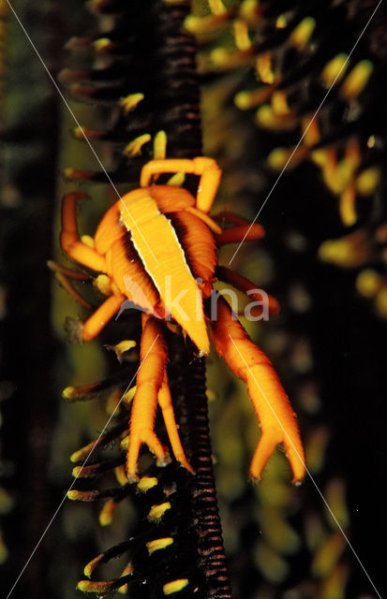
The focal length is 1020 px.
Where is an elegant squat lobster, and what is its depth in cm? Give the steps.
Location: (184, 272)
Edges: (141, 171), (254, 477)
Apparent size = sqrt((254 - 141)^2 + (477 - 171)^2) = 326 px
True size: about 2.3 cm
Depth = focal length * true size / apparent size = 1020 * 2.3 / 326 = 7.2 cm
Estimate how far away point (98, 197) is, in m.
0.08
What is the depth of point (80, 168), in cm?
8.0
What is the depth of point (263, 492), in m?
0.07
